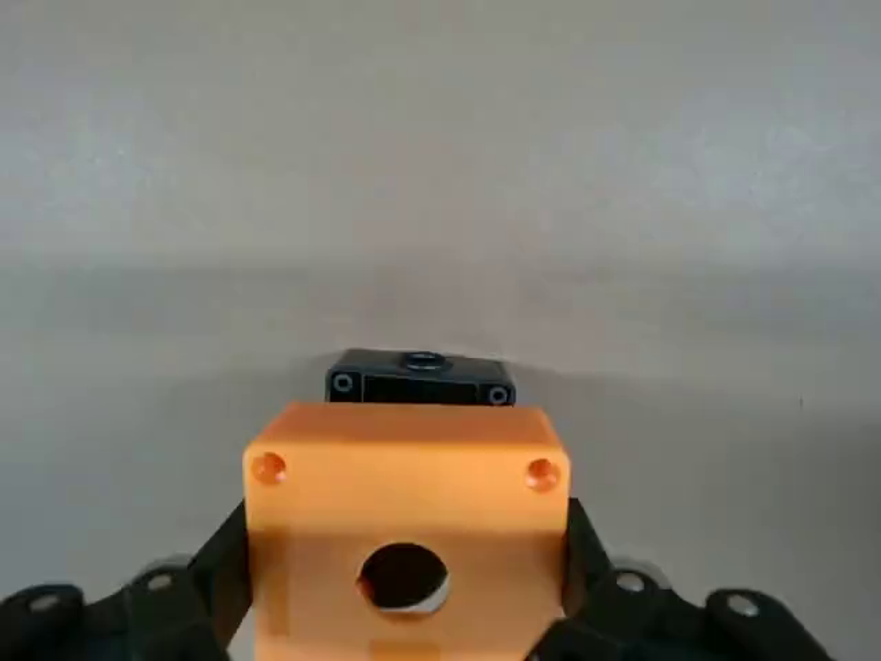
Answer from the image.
From the jaws, how far left or right is the orange box at [347, 481], in m?
left 0.014 meters

Estimate the vertical offset, in the end effector's frame, from the end-effector axis to the orange box at [347, 481]. (Unit: m)
up 0.021 meters

